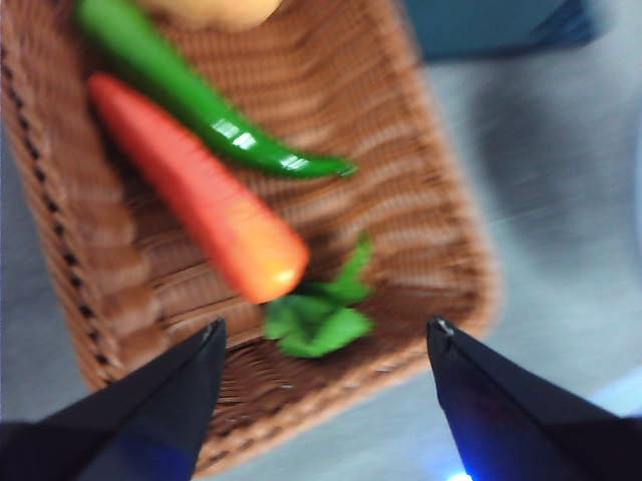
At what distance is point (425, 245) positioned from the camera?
257mm

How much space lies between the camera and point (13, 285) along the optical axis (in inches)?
8.53

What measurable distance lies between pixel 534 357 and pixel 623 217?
0.155m

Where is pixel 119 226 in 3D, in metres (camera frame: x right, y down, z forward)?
(-0.097, -0.007, 0.213)

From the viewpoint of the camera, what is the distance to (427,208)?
253 mm

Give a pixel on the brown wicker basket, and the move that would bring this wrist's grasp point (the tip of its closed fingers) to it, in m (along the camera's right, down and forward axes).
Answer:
(421, 230), offset (0.053, -0.033, 0.125)

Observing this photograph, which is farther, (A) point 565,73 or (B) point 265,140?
(A) point 565,73

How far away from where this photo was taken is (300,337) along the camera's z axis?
21.5 centimetres

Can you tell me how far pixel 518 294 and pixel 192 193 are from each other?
237 mm

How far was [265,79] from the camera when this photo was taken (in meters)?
0.276

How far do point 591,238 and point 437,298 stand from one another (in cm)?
19.1

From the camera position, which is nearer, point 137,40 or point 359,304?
point 137,40

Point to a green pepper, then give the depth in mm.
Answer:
(192, 100), 231 mm

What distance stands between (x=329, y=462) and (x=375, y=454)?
2.9 centimetres

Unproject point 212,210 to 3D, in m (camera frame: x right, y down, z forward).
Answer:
(-0.055, -0.014, 0.217)

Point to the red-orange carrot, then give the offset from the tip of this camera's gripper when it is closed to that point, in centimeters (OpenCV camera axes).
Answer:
[196, 191], offset (-6.3, -5.1, 8.6)

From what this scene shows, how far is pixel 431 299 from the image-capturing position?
0.822ft

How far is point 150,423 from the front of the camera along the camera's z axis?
0.228ft

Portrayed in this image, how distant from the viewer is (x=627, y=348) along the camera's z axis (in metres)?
0.358
